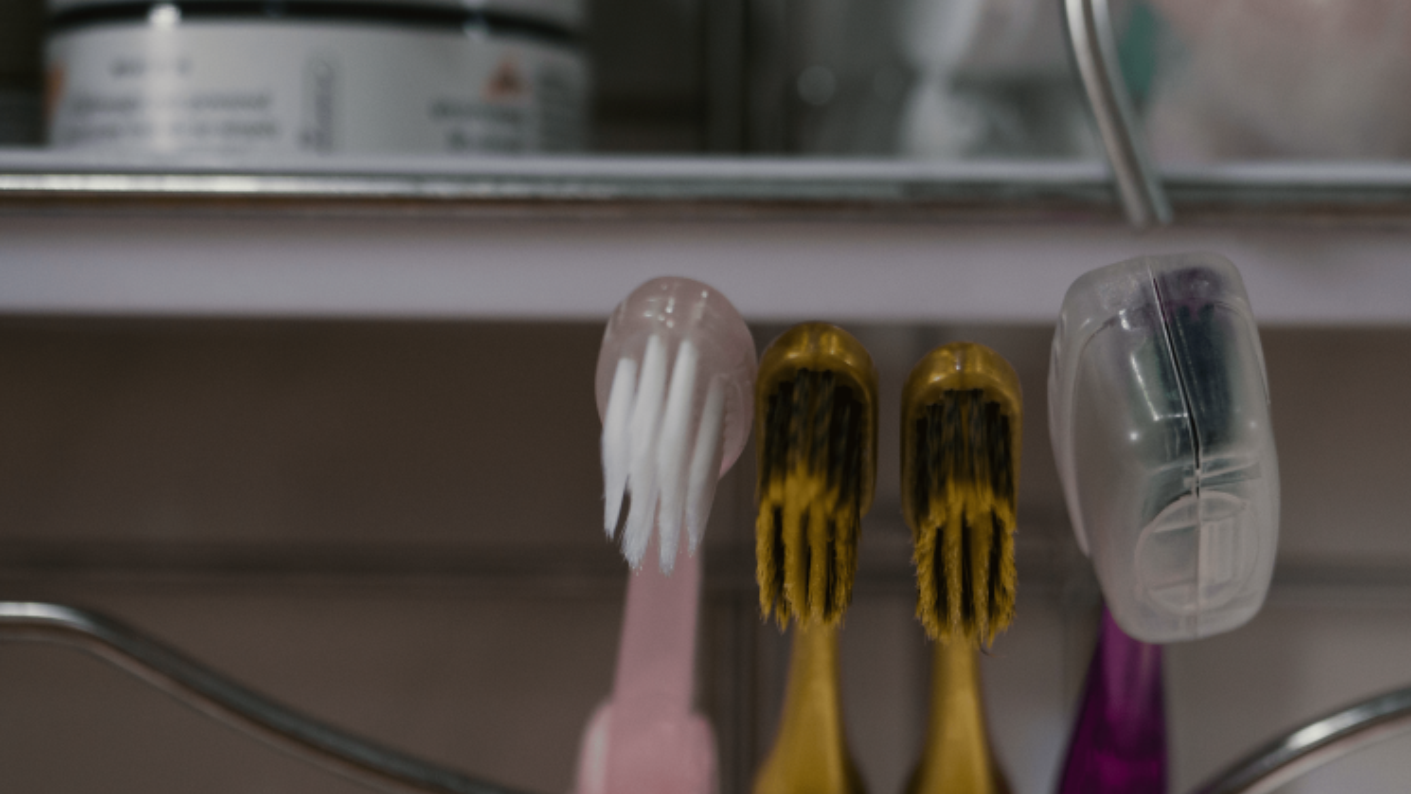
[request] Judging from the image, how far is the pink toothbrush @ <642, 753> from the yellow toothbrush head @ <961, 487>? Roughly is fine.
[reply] The distance from the pink toothbrush @ <642, 753> to the yellow toothbrush head @ <961, 487> is 9 cm.
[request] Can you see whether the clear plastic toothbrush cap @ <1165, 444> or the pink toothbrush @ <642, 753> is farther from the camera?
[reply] Of the clear plastic toothbrush cap @ <1165, 444> and the pink toothbrush @ <642, 753>, the more distant from the viewpoint is the pink toothbrush.
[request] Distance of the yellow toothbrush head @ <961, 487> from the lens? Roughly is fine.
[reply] The yellow toothbrush head @ <961, 487> is at a depth of 20 cm.
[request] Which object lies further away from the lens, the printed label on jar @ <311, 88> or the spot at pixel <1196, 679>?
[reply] As for the printed label on jar @ <311, 88> and the spot at pixel <1196, 679>, the farther away is the spot at pixel <1196, 679>.
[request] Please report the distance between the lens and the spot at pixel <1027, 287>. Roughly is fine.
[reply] Judging by eye, the spot at pixel <1027, 287> is 23 cm from the camera.
